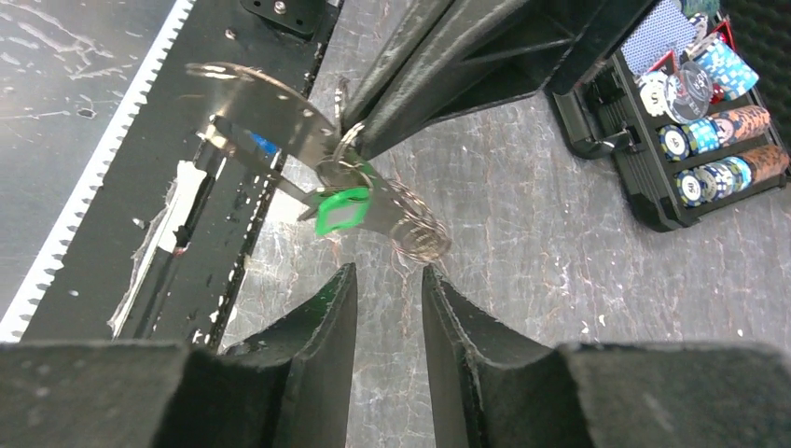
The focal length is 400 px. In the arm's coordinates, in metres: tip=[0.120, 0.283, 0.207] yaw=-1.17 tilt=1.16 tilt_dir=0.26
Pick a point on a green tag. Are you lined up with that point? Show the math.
Green tag: at (341, 210)
Spot straight below the gripper: (315, 302)
Offset right in the picture ≈ -0.020 m, after correcting for the viewing angle (in raw pixels, the point is right of the landing spot)
Offset up in the picture ≈ 0.018 m
Picture right, in the arm's axes = (cos(yaw), sin(yaw)) = (cos(-1.17), sin(-1.17)) = (0.390, -0.921)
Picture up, in the arm's axes = (-sin(yaw), cos(yaw)) = (0.921, 0.390)
Move = offset right × picture right + offset up × picture up = -0.020 × (0.390, -0.921) + 0.018 × (0.921, 0.390) = (0.009, 0.025) m
New position = tip + move = (0.120, 0.283) + (0.009, 0.025) = (0.129, 0.308) m
Length of the move = √(0.009² + 0.025²) = 0.027 m
Lined up (within 0.02 m)? 0.027 ≥ 0.02, so no
